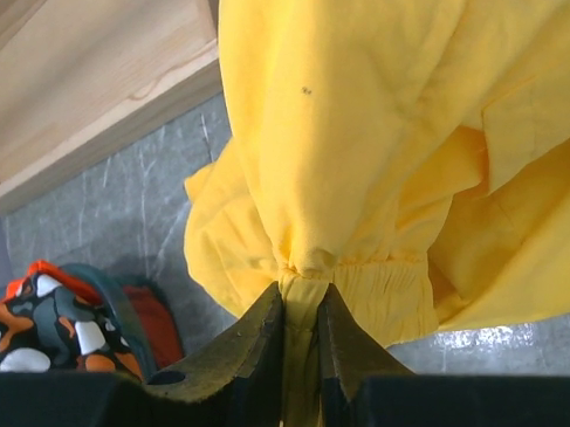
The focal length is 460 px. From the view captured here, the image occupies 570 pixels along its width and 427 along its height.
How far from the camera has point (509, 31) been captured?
0.149 metres

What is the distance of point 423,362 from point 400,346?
21 millimetres

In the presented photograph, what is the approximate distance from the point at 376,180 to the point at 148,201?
434 millimetres

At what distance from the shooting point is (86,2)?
22.21 inches

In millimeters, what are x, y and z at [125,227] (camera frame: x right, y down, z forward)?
(-191, 17, 568)

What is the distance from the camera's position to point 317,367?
0.398 feet

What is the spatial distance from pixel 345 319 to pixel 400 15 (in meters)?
0.090

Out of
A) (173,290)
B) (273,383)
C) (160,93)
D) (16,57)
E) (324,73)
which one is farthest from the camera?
(16,57)

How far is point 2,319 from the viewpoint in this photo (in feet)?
1.501

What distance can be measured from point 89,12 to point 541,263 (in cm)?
55.4

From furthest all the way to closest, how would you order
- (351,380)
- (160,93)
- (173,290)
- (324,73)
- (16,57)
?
(16,57) > (173,290) > (160,93) > (324,73) > (351,380)

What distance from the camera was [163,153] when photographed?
1.676 feet

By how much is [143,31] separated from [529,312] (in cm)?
46.0

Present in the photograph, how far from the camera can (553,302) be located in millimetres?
244

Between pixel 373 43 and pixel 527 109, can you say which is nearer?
pixel 373 43

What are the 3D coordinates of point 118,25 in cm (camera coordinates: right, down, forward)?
(-18.3, -20.8, 53.1)

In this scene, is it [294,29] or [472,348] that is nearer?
[294,29]

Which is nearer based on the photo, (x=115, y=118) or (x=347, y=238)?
(x=347, y=238)

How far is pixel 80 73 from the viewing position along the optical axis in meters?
0.586

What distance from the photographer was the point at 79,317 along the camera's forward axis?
1.401 ft

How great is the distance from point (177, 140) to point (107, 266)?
21.0cm

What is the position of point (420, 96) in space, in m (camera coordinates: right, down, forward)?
(0.044, -0.038, 0.148)

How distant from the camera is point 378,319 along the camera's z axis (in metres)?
0.173
